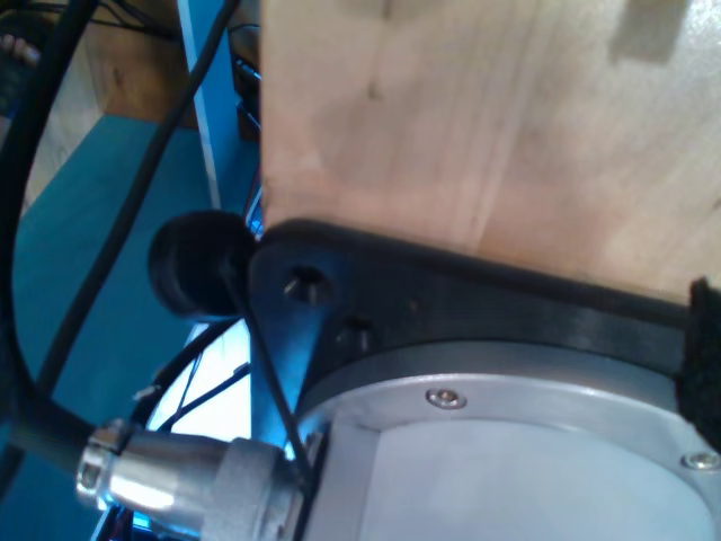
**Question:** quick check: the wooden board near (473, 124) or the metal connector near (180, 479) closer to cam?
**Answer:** the wooden board

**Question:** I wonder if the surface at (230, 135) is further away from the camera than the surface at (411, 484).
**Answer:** yep

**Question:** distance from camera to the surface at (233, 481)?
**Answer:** about 144 mm

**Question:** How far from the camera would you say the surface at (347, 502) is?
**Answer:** about 159 mm

